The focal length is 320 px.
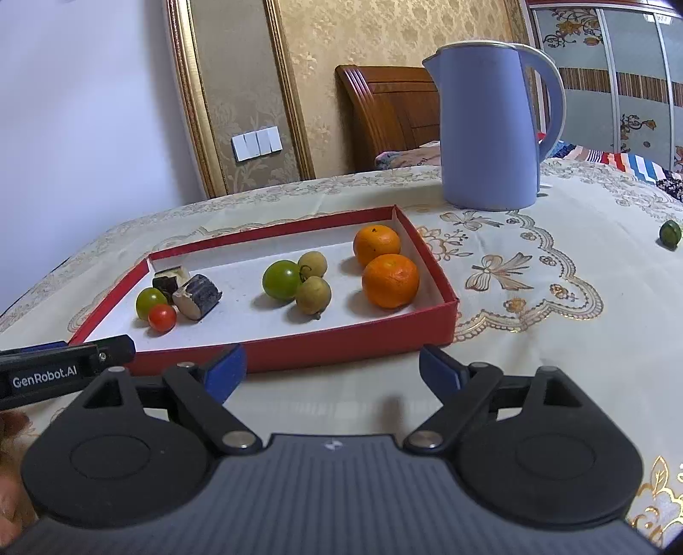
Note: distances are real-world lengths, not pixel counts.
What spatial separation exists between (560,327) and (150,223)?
79.7 centimetres

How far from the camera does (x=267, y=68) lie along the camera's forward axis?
94.4cm

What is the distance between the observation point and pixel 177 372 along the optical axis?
0.08 meters

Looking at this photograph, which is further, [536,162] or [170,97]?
[170,97]

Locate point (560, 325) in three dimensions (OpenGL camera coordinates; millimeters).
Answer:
(158, -37, -178)

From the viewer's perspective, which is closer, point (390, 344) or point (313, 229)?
point (390, 344)

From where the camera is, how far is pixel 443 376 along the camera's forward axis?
105 mm

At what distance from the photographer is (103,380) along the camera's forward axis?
0.07 m

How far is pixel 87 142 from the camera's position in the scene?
74.5cm

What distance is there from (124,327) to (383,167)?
1.06 meters

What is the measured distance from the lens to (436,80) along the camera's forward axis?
37.1cm

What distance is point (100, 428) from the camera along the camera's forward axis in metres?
0.05

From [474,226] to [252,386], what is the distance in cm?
28.7

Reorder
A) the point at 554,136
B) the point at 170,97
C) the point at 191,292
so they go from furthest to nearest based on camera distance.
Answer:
the point at 170,97 → the point at 554,136 → the point at 191,292

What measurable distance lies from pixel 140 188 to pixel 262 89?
53.9 cm

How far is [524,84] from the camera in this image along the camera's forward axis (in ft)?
1.03

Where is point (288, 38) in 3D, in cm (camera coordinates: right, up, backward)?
(-17.1, 89.7, -98.0)

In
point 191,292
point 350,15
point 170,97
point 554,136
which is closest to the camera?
point 191,292

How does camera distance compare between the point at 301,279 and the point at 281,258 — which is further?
the point at 281,258

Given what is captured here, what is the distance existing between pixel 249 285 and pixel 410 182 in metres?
0.37

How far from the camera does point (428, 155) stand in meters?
1.09

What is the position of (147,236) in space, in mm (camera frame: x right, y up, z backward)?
(-388, 73, -584)

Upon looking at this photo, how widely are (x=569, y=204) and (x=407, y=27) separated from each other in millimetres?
1473
